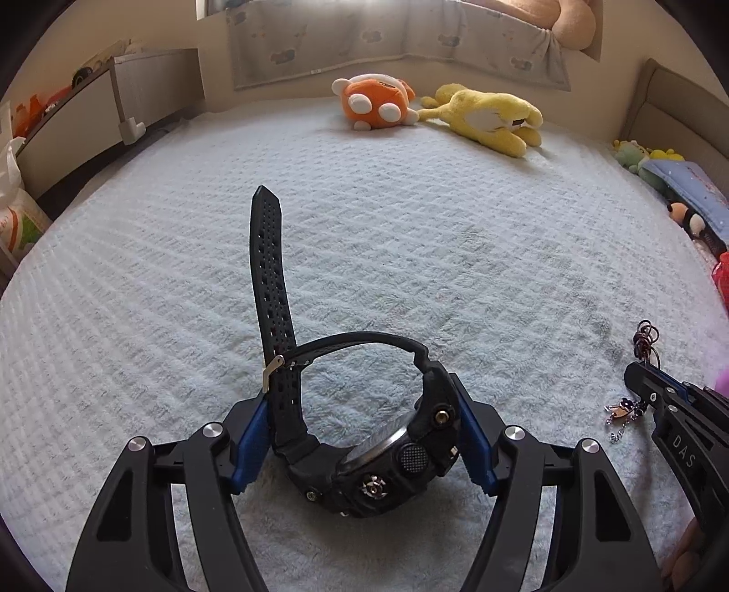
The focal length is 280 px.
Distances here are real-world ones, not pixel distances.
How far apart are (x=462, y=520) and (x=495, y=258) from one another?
171mm

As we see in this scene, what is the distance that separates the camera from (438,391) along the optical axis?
0.266ft

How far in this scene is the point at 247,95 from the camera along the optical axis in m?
0.633

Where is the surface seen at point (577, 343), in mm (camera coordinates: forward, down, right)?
(143, 25, 139)

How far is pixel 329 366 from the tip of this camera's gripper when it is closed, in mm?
18

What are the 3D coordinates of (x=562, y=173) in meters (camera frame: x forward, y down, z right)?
(0.349, -0.223, 0.336)

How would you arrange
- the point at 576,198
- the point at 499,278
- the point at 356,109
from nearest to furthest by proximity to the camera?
the point at 499,278, the point at 576,198, the point at 356,109

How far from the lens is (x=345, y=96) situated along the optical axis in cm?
36.9

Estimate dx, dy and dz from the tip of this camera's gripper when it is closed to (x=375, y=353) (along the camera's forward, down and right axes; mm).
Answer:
(9, -10, 6)

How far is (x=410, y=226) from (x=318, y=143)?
0.232 m

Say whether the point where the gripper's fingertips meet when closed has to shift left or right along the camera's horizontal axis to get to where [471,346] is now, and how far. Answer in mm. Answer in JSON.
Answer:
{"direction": "right", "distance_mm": 58}

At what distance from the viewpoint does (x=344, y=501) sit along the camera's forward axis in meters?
0.074

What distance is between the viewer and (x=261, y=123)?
45.3 centimetres

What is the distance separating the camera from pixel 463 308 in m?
0.160

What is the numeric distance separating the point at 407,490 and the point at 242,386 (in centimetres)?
9.0

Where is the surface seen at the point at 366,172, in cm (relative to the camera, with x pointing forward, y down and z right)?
(27.0, -13.8, 0.1)

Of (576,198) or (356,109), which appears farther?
(356,109)

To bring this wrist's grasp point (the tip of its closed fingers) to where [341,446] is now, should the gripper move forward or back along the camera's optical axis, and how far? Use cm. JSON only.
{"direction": "back", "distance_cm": 2.1}

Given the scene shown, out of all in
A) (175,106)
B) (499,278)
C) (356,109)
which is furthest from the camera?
(175,106)

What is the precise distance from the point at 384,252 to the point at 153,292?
17.2 cm

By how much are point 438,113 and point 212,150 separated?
38.9cm

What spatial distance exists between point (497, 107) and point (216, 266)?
1.444ft

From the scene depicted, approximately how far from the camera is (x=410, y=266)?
18.1 centimetres

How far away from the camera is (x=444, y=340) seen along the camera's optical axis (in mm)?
145

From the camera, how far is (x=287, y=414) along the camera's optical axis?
9.3 cm

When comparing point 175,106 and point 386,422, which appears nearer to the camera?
point 386,422

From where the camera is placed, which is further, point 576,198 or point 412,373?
point 576,198
